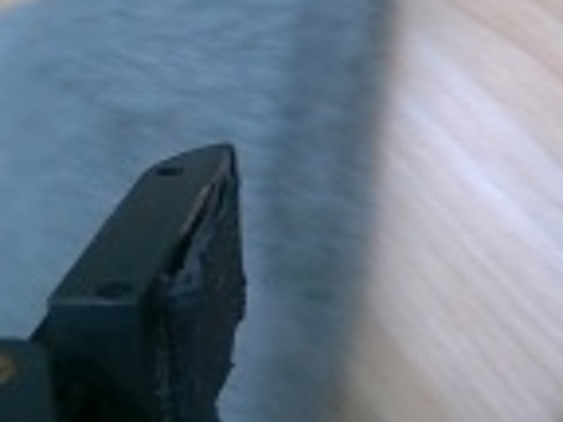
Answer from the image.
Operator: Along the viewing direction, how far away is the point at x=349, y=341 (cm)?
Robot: 16.8 cm
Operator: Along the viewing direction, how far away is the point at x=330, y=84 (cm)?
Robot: 17.5 cm
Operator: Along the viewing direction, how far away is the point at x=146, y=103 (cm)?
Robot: 17.1 cm
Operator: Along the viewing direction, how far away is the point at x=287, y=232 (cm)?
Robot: 16.3 cm
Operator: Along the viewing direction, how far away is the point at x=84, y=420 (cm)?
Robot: 7.3 cm
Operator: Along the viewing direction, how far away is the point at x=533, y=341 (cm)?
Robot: 16.4 cm
